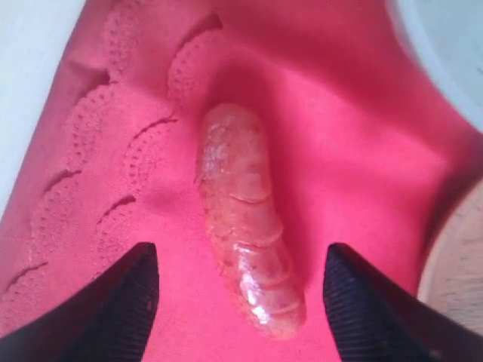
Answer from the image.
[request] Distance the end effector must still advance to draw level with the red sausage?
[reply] 0.6 inches
